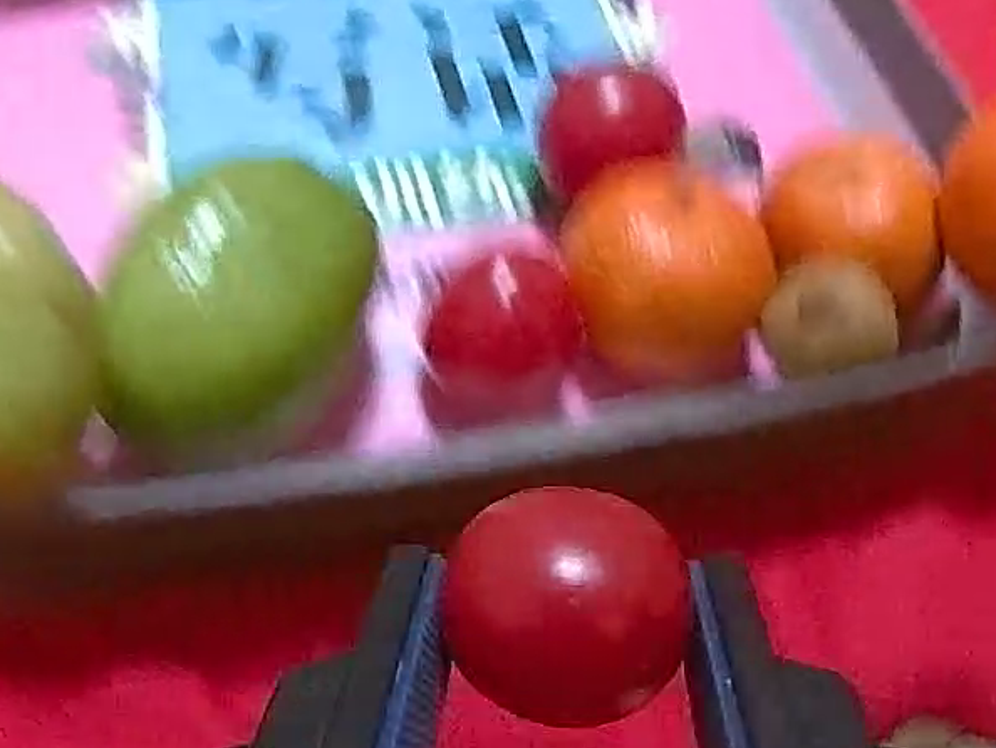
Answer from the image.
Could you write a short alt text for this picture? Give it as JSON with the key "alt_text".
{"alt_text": "A gripper holds a round red object in front of a tray of colourful fruit."}
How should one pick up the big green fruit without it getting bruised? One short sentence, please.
Open the jaws wide, grip it gently around its middle and lift it slowly.
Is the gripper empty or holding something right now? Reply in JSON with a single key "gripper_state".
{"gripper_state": "holding something"}
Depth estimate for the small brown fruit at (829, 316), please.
about 17.3cm
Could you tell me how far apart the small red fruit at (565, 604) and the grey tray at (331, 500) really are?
about 5.2cm
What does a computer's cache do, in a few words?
Keeps frequently used data quickly accessible
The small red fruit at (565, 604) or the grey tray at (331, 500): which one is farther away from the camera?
the grey tray
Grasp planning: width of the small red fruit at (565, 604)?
about 2.7cm
